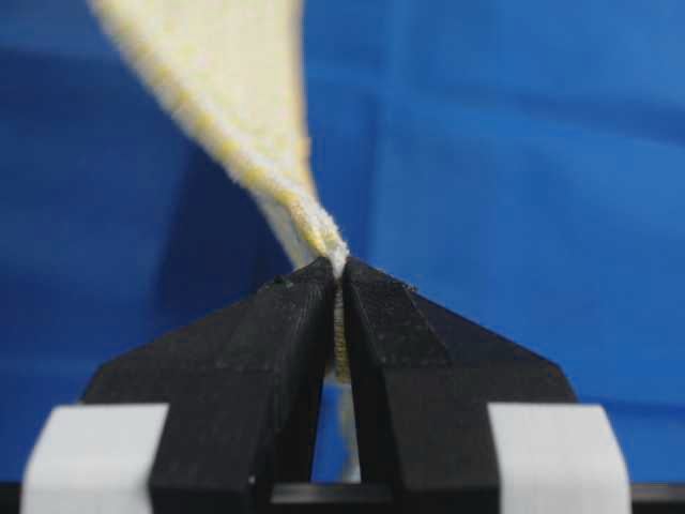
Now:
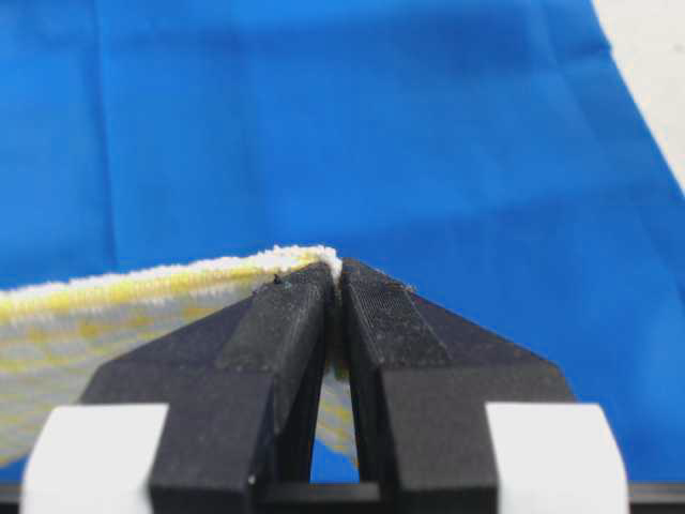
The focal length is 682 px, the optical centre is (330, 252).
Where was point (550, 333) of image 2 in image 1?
out of view
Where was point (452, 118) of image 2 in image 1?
out of view
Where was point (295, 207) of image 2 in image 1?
out of view
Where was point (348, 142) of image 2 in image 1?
out of view
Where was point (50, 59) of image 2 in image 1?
out of view
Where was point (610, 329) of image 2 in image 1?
out of view
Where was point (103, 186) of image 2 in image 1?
out of view
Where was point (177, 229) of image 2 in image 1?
out of view
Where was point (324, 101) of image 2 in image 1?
out of view
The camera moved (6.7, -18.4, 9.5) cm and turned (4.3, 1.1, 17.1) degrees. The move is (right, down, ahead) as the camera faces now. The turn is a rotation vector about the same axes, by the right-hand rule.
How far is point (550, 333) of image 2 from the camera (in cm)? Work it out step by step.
Match in image 1: out of view, so can't triangulate
Estimated depth ≈ 32.4 cm
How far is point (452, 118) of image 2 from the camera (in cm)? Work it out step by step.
Match in image 1: out of view, so can't triangulate
Estimated depth ≈ 38.2 cm
